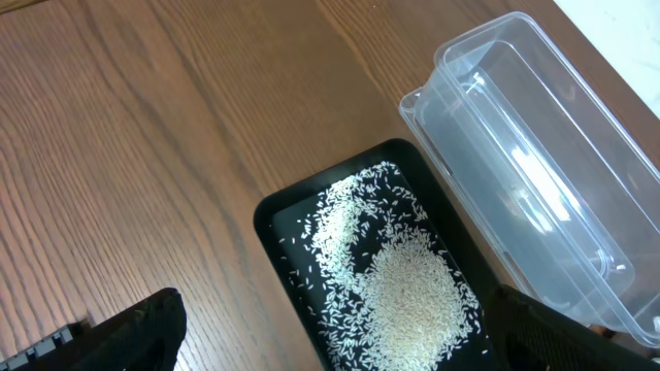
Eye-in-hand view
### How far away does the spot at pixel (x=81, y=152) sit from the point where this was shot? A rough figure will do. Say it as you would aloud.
Thirty-four centimetres

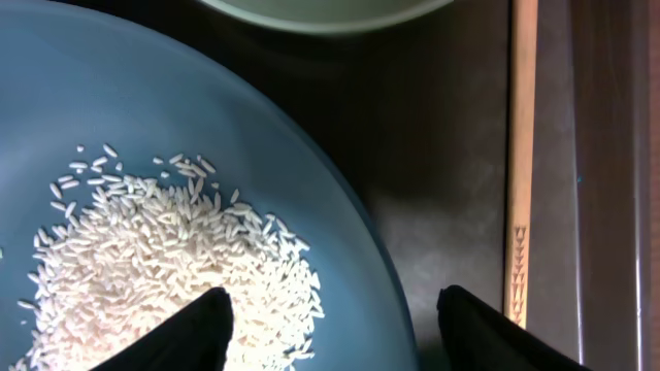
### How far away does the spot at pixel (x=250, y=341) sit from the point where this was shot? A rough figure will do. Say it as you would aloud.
Thirteen centimetres

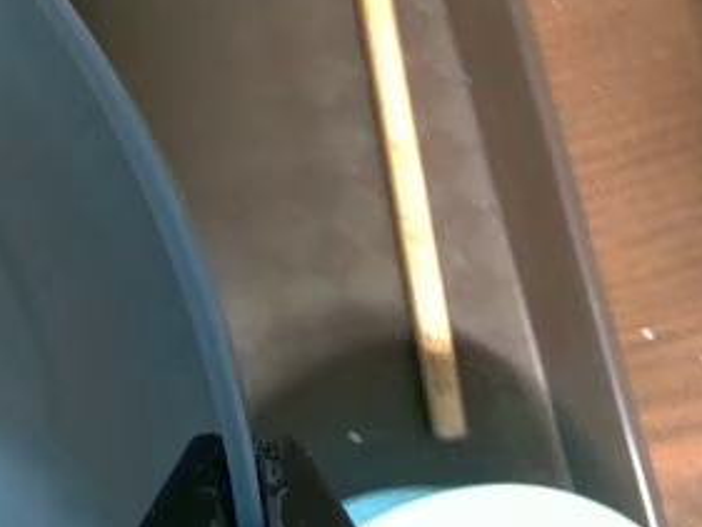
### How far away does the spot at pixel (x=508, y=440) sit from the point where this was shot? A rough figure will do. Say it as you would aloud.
Twenty-two centimetres

